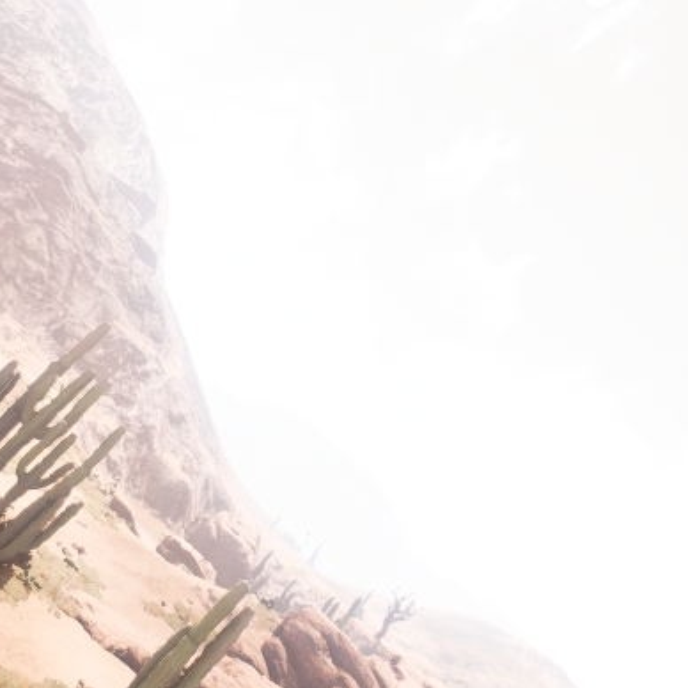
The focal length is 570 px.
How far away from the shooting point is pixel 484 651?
77.4m

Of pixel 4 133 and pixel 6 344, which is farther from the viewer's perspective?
pixel 4 133

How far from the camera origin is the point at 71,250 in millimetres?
47868

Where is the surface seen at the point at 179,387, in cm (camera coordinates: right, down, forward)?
(-1617, 411, 5438)

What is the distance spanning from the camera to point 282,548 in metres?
67.0

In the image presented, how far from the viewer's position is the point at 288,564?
206ft

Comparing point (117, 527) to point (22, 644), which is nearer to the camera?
point (22, 644)

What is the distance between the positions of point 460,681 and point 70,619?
65.0 metres

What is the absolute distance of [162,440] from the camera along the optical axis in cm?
4740

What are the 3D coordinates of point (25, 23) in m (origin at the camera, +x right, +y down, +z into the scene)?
(-38.97, -39.04, 65.30)

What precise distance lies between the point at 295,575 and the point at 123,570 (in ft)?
146

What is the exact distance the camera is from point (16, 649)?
9.92 m

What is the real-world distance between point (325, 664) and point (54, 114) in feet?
198

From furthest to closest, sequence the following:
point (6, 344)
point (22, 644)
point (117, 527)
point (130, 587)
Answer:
point (6, 344)
point (117, 527)
point (130, 587)
point (22, 644)

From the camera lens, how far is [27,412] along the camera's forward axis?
14700 millimetres

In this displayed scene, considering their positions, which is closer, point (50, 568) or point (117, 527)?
point (50, 568)

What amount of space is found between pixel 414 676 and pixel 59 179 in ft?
162

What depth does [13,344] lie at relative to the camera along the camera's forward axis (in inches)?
1447

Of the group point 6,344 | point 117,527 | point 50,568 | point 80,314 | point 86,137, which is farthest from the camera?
point 86,137

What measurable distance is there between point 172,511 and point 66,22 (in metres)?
68.3

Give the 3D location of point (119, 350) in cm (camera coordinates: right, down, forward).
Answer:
(-1893, 43, 4636)

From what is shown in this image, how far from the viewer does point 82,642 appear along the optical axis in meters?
12.6

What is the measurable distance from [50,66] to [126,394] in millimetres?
48270
